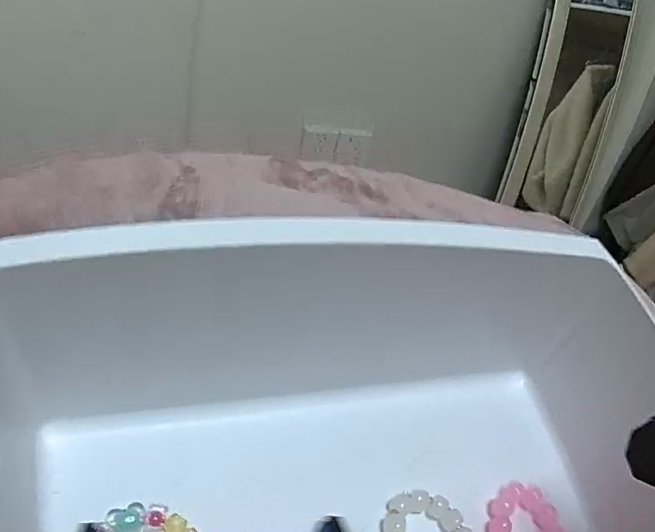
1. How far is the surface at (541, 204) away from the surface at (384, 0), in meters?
1.205m
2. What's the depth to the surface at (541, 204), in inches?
74.8in
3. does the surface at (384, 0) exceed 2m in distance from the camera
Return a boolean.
false
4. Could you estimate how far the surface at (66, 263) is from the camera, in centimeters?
14.4cm
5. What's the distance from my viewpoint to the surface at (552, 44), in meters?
1.098m
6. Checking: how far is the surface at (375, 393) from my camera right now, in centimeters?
25.1cm
